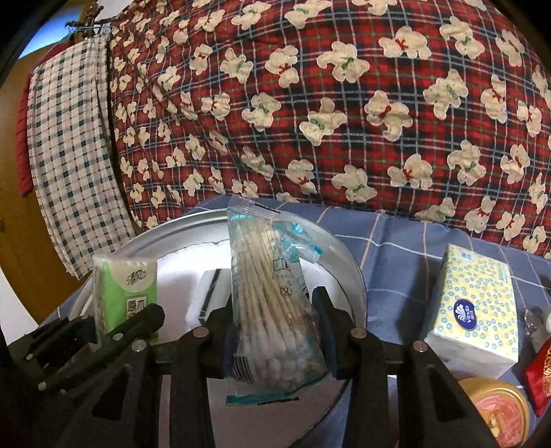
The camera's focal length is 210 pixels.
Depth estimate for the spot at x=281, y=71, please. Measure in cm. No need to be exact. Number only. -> 26
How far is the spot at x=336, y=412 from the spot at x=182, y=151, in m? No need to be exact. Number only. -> 0.63
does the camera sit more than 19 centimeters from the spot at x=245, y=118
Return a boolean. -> True
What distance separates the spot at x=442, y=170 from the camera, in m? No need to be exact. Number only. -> 0.24
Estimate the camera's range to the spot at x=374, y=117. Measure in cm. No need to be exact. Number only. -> 25
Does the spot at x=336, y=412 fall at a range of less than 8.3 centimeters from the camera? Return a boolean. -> False
